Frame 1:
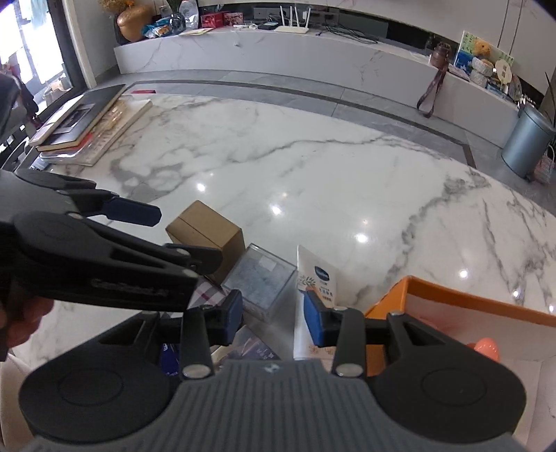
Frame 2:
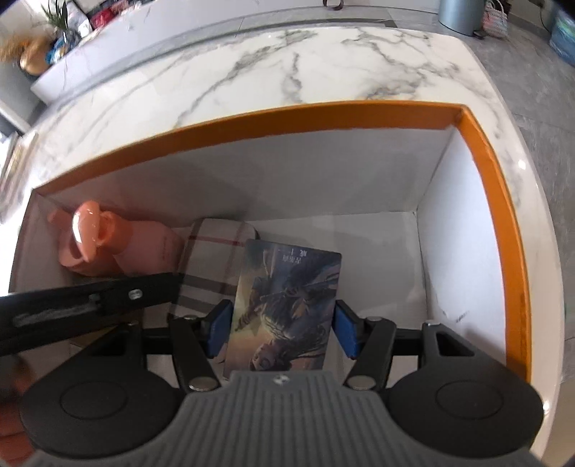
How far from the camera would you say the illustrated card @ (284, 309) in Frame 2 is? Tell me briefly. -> Around 5.1 inches.
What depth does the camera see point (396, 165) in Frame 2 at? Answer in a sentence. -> I'd estimate 5.4 inches.
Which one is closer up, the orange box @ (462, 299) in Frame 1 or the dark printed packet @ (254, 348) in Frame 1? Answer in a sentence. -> The orange box is closest.
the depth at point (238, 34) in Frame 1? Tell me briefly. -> Roughly 50.7 inches from the viewpoint.
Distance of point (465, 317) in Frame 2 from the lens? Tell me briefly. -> About 4.3 inches from the camera.
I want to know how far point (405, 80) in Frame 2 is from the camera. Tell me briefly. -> Approximately 9.5 inches.
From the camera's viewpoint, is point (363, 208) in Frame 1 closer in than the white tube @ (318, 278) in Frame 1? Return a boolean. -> false
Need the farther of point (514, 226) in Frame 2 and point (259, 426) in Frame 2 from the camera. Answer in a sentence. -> Point (514, 226) in Frame 2 is the more distant one.
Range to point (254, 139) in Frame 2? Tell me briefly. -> Looks like 4.8 inches.
